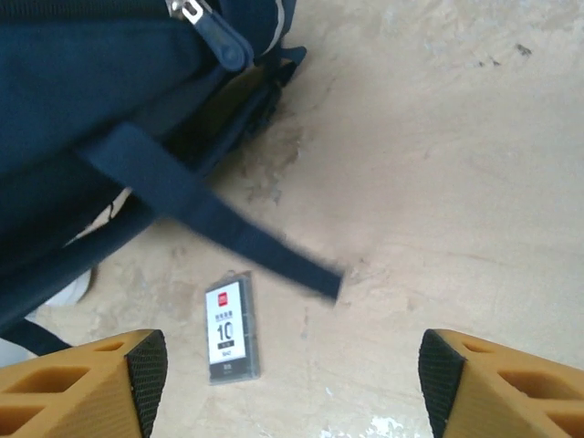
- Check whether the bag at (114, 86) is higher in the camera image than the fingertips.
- Yes.
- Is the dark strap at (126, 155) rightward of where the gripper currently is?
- No.
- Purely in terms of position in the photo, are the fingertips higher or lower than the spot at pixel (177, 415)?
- Higher.
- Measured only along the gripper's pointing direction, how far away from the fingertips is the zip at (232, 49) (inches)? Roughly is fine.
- 6 inches.
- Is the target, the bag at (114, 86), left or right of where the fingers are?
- Left.
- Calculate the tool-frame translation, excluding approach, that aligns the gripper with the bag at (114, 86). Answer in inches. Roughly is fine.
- Left 3 inches; up 2 inches.
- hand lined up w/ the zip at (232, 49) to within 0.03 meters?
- No.
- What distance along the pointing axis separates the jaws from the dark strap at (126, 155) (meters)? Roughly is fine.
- 0.07 meters.
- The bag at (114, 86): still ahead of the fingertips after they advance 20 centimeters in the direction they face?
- No.
